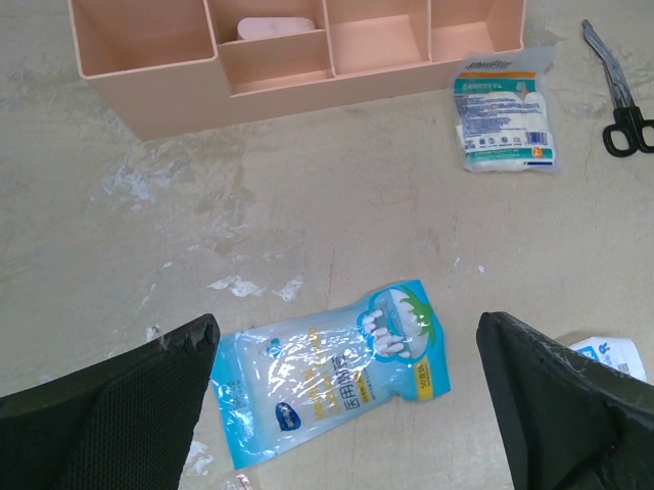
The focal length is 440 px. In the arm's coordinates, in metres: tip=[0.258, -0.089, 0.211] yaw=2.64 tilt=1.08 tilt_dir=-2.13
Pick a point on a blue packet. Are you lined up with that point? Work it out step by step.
Blue packet: at (308, 370)
Spot straight below the gripper: (339, 343)
Error right in the image: about -0.023 m
Error up in the image: about -0.019 m
Image right, in the arm's axes = (cos(yaw), sin(yaw)) = (cos(2.64), sin(2.64)) = (-0.877, 0.481)
Image up, in the arm's axes = (-sin(yaw), cos(yaw)) = (-0.481, -0.877)
Move = error right * image right + error up * image up = -0.023 * (-0.877, 0.481) + (-0.019) * (-0.481, -0.877) = (0.029, 0.006) m
Target = tip + move = (0.258, -0.089) + (0.029, 0.006) = (0.287, -0.083) m
Distance to move = sqrt(0.029^2 + 0.006^2) = 0.030 m
Lined up (within 0.02 m)? 0.030 >= 0.02, so no
